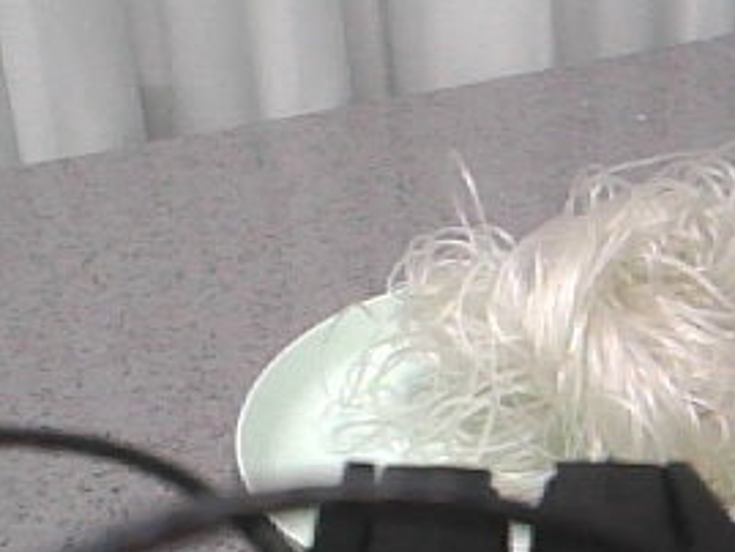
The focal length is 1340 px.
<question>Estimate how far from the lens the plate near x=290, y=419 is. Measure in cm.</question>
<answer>Approximately 47.4 cm</answer>
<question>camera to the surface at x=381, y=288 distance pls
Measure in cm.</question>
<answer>Approximately 57.2 cm</answer>
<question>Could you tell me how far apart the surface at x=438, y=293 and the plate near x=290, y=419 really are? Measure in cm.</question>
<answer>Approximately 7.1 cm</answer>
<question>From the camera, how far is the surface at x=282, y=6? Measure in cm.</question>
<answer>Approximately 73.6 cm</answer>
